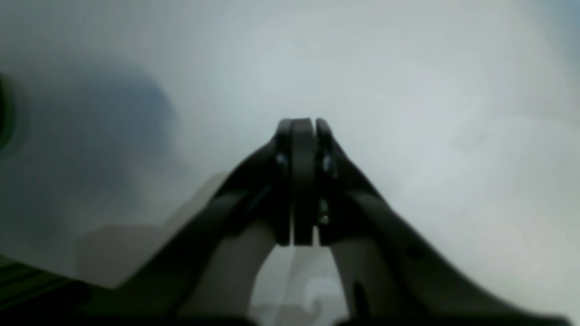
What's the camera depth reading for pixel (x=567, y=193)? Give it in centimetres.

18.6 cm

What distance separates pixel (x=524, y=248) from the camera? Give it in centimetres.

18.6 cm

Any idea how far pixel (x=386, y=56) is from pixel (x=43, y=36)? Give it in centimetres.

26.7 cm

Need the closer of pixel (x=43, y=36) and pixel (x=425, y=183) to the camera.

pixel (x=425, y=183)

